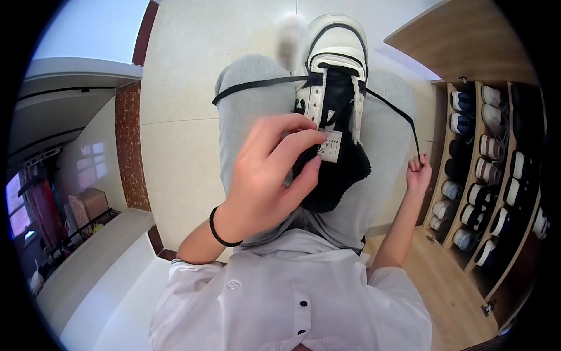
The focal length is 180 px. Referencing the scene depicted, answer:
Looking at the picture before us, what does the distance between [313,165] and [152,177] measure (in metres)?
0.994

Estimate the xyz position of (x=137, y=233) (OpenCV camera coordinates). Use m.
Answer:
(-0.864, 0.344, 0.783)

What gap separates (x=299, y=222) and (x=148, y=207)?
100.3 centimetres

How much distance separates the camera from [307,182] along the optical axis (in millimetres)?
175

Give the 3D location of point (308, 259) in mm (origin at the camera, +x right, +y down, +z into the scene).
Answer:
(54, 162, 324)

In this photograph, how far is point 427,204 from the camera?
709 millimetres

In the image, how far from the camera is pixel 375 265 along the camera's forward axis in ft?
1.201

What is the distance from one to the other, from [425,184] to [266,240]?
0.427 metres

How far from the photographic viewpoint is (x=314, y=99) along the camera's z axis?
18.2 centimetres

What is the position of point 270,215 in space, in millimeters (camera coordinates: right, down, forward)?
(-11, 38, 175)

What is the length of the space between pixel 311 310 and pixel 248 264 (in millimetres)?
135

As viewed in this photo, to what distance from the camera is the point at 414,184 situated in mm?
376

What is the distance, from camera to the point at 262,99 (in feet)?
0.610

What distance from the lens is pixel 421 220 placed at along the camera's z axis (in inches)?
26.80

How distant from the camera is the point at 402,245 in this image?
33.0 cm

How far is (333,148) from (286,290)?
21.1cm

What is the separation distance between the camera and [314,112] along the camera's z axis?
0.184m

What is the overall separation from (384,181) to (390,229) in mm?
231
